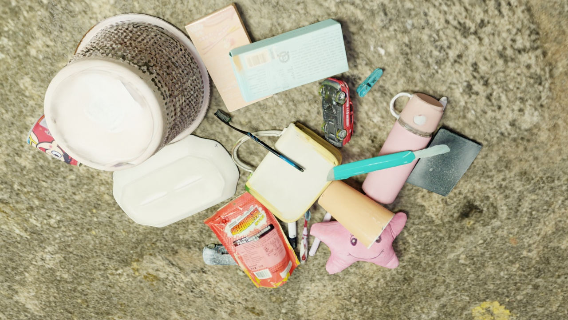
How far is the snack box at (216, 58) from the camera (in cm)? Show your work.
Edge pixels: (209, 13), (251, 104)
Physical span parallel to the image plane ≈ 16.2 cm
Span in pixels = √((251 − 209)² + (104 − 13)²) = 100 px
Focal length ≈ 410 px
Distance from the camera = focal length × physical span ÷ span in pixels = 410 × 16.2 ÷ 100 = 66.4 cm
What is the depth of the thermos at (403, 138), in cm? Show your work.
Edge pixels: (421, 93), (384, 203)
Physical span parallel to the image plane ≈ 20.5 cm
Span in pixels = √((421 − 384)² + (203 − 93)²) = 116 px
Distance from the camera = focal length × physical span ÷ span in pixels = 410 × 20.5 ÷ 116 = 72.5 cm
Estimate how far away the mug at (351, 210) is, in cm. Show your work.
Edge pixels: (324, 190), (382, 232)
Physical span parallel to the image plane ≈ 12.9 cm
Span in pixels = √((382 − 324)² + (232 − 190)²) = 72 px
Distance from the camera = focal length × physical span ÷ span in pixels = 410 × 12.9 ÷ 72 = 73.5 cm
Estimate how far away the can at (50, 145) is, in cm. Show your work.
Edge pixels: (41, 116), (78, 166)
Physical span parallel to the image plane ≈ 11.1 cm
Span in pixels = √((78 − 41)² + (166 − 116)²) = 62 px
Distance from the camera = focal length × physical span ÷ span in pixels = 410 × 11.1 ÷ 62 = 73.4 cm
